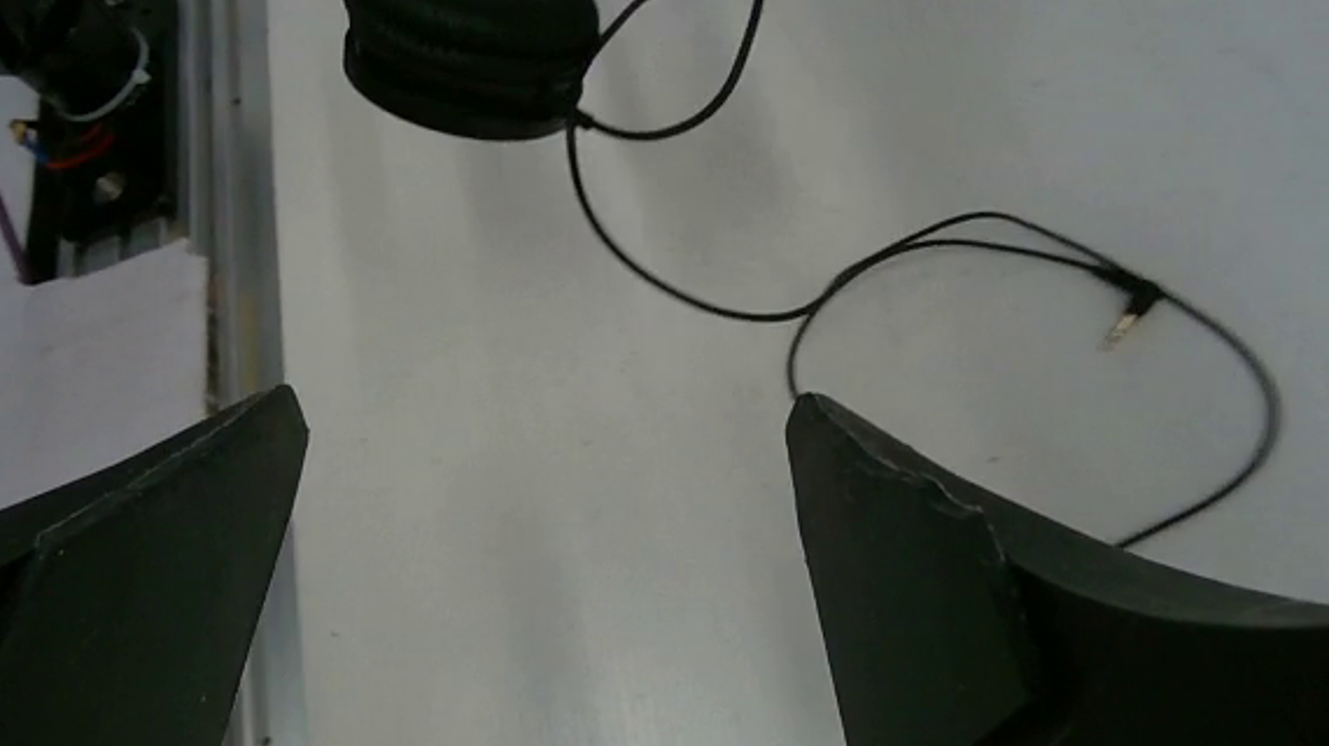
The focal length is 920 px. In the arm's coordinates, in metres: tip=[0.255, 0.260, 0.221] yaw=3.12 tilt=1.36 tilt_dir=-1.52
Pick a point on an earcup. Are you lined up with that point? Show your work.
Earcup: at (472, 40)
Where the gripper would land, going straight down: (728, 604)
Gap right in the image ≈ -0.030 m
Gap up in the image ≈ 0.107 m
Image right, in the arm's axes = (cos(yaw), sin(yaw)) = (cos(3.12), sin(3.12)) = (-1.000, 0.022)
Image up, in the arm's axes = (-sin(yaw), cos(yaw)) = (-0.022, -1.000)
Move = gap right × image right + gap up × image up = -0.030 × (-1.000, 0.022) + 0.107 × (-0.022, -1.000) = (0.028, -0.108) m
Target = tip + move = (0.255, 0.260) + (0.028, -0.108) = (0.283, 0.152) m
Distance to move = √(0.028² + (-0.108)²) = 0.112 m
Lined up (within 0.02 m)? 0.112 ≥ 0.02, so no
